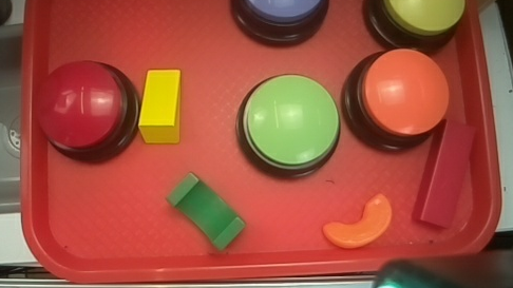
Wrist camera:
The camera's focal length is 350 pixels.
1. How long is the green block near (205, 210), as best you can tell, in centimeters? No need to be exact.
6 centimeters
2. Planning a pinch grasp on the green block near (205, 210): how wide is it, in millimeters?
29 millimeters
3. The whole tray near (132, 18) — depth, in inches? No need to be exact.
12 inches
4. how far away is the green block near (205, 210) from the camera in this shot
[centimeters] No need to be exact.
27 centimeters
